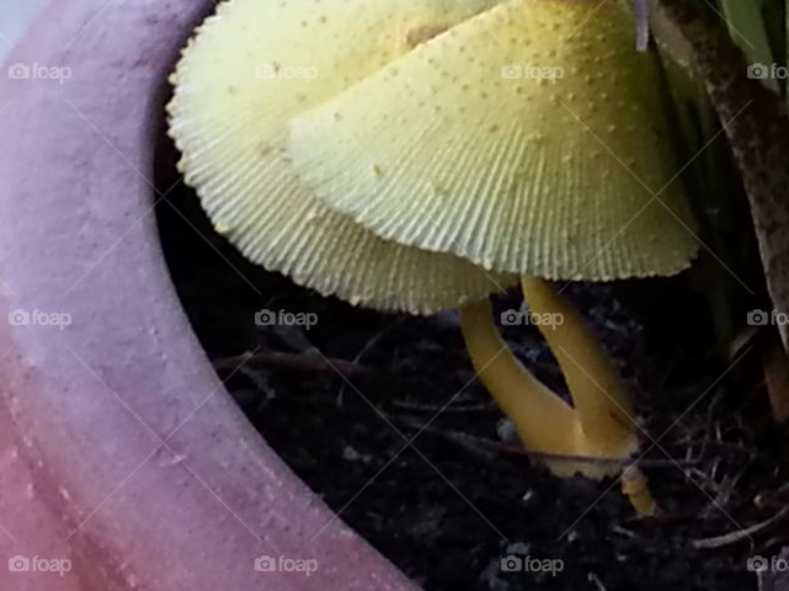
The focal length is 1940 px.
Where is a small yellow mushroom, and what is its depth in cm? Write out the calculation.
Position in the image: (521, 188)
Endpoints: (458, 26), (643, 510)
Apparent span = sqrt((643 - 458)^2 + (510 - 26)^2) = 518 px
True span: about 7.2 cm
Distance = focal length * true span / apparent span = 1940 * 7.2 / 518 = 27.0 cm
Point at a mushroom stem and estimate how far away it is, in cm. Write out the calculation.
Position in the image: (550, 410)
Endpoints: (484, 299), (651, 514)
Apparent span = sqrt((651 - 484)^2 + (514 - 299)^2) = 272 px
True span: about 4.2 cm
Distance = focal length * true span / apparent span = 1940 * 4.2 / 272 = 30.0 cm
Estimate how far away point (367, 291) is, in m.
0.28
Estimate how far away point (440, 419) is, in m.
0.32
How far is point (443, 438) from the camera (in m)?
0.31
